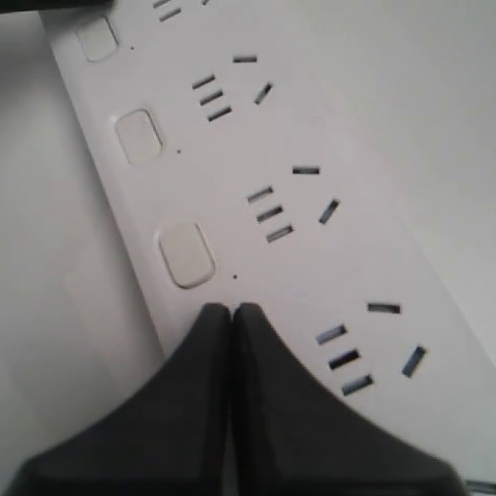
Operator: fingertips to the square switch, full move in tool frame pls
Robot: 12 mm left, 19 mm up and 23 mm forward
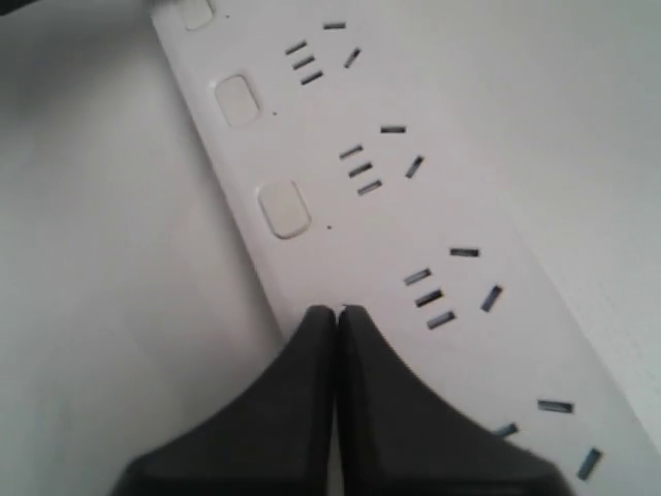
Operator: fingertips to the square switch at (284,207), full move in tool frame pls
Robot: 15 mm left, 26 mm up and 45 mm forward
